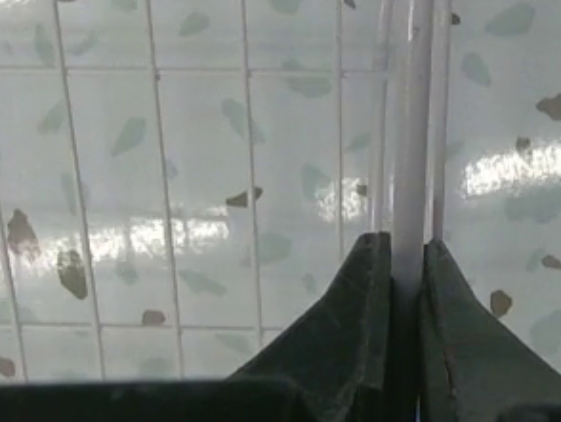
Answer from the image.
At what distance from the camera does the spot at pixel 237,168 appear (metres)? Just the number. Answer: 0.276
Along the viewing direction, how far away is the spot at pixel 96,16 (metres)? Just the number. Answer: 0.264
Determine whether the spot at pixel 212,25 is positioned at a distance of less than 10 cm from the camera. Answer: nope
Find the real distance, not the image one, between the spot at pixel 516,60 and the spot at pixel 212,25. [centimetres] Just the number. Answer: 10.3
